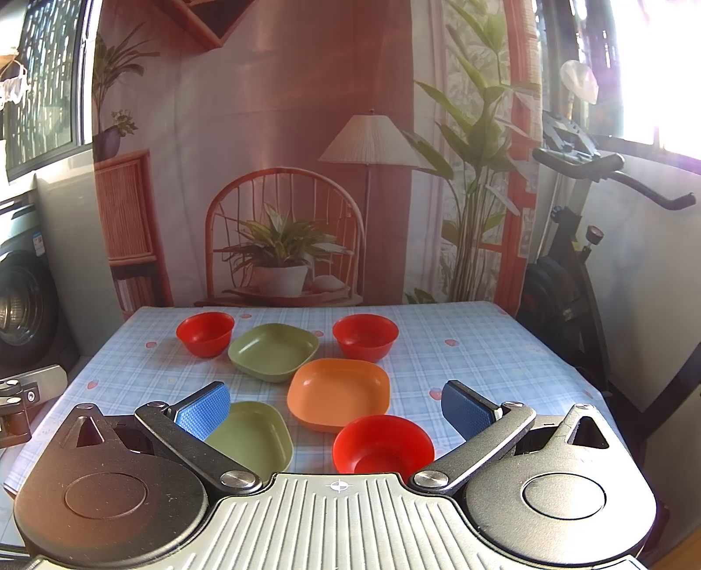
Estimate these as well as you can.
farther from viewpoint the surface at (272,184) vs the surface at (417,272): The surface at (417,272)
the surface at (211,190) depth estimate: 72.6 cm
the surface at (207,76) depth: 59.4 cm
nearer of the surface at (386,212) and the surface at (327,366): The surface at (327,366)
